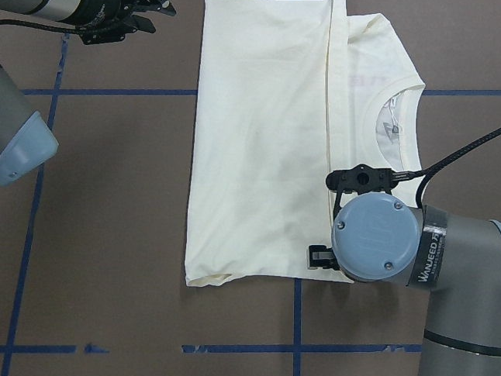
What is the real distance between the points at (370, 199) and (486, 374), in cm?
18.1
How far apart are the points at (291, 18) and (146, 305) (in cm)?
52.4
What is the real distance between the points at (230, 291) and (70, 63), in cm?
47.3
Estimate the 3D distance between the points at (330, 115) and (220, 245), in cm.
26.9
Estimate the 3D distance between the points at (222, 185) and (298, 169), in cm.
12.0
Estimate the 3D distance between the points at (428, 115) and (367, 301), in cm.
31.7
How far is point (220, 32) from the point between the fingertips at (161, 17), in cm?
17.0
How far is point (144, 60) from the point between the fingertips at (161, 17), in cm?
17.7
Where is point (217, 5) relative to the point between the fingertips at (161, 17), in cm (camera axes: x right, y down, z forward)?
4.8, -6.6, 17.7
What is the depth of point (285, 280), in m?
0.792
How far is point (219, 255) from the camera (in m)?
0.775
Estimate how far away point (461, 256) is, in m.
0.485
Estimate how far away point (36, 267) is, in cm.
79.3
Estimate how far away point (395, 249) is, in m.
0.469
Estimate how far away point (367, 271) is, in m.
0.473
